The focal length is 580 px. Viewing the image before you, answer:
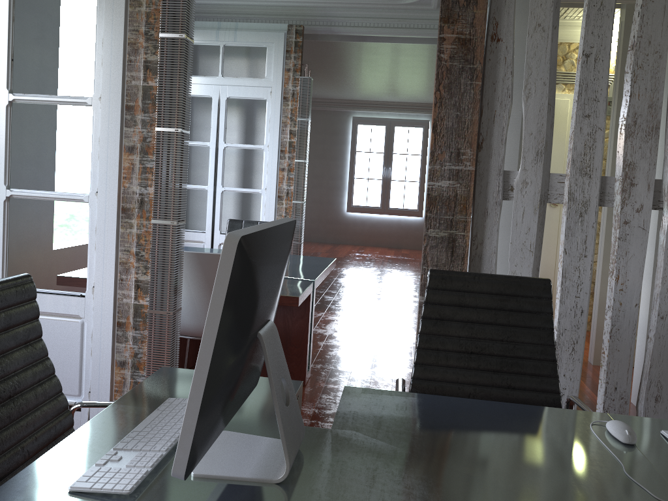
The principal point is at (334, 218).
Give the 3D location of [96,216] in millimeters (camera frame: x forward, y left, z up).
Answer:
(2581, 1062, 9)

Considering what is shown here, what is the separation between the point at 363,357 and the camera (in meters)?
4.37

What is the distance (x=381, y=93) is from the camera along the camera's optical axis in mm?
10802

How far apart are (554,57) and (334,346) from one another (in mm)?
3007

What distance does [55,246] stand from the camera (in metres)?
2.63

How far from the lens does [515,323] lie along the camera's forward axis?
6.45ft

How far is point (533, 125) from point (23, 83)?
222 centimetres

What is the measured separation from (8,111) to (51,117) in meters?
0.21

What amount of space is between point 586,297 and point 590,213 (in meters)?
0.33

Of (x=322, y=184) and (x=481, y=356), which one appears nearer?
(x=481, y=356)

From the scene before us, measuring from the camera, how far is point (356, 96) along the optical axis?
37.2 ft

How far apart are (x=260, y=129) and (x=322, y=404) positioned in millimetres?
3356

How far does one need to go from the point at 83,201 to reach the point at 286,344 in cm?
163

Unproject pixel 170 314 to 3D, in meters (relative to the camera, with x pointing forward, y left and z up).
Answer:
(2.51, 0.71, -0.42)

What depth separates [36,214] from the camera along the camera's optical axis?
2.63 metres

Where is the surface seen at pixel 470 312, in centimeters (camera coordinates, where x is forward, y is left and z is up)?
(198, -47, -32)

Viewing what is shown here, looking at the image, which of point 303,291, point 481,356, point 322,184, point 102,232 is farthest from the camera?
point 322,184

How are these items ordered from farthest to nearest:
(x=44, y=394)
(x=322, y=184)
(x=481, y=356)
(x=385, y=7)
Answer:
(x=322, y=184), (x=385, y=7), (x=481, y=356), (x=44, y=394)

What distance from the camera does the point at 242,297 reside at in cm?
97

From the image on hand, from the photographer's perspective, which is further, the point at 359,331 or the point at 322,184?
the point at 322,184

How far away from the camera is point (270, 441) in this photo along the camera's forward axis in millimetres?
1244

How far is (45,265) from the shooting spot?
2.64 m

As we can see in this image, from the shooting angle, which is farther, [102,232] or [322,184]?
[322,184]
